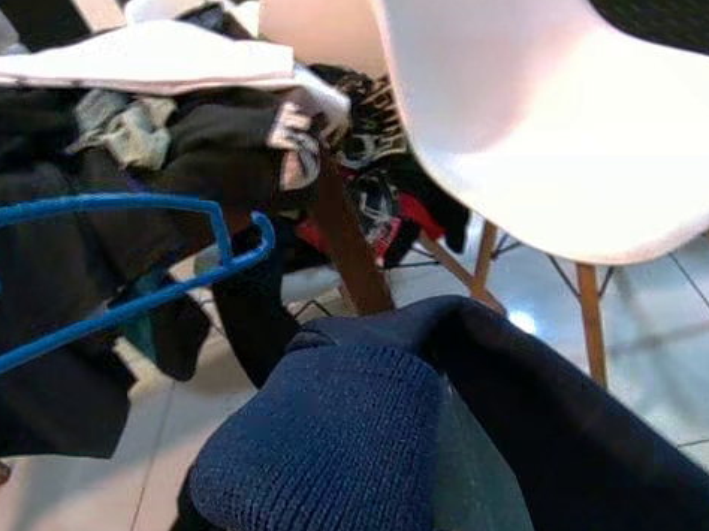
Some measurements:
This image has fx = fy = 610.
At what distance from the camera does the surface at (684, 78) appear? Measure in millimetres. 889 mm
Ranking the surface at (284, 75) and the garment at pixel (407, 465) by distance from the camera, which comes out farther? the surface at (284, 75)
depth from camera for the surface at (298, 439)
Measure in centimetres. 6.9 cm
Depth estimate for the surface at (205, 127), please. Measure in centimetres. 52.7 cm
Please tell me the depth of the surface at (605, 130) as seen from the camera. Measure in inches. 35.3 in
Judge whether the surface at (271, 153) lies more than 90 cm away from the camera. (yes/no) no
